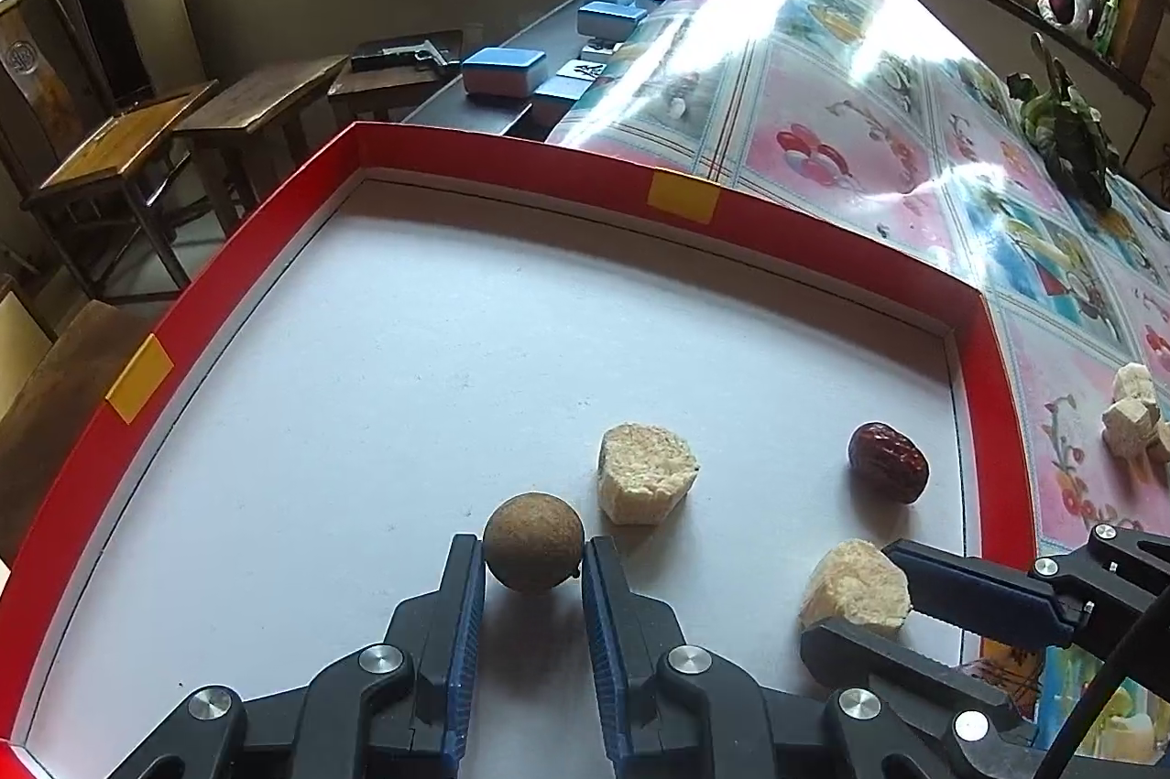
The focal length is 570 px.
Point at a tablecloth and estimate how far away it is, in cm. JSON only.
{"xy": [858, 126], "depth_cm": 26.0}
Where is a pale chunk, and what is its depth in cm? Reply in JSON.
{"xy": [645, 471], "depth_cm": 13.0}
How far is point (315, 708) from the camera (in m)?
0.067
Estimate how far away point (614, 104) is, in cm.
24.1
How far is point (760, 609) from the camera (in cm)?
13.0
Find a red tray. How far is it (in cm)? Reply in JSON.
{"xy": [80, 456], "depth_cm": 12.0}
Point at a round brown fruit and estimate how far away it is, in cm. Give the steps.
Position in the image: (533, 540)
Edges: (482, 543), (584, 543)
Apparent size = 584 − 482 = 102 px
True size ≈ 2.1 cm
Depth = focal length × true size / apparent size = 570 × 2.1 / 102 = 11.7 cm
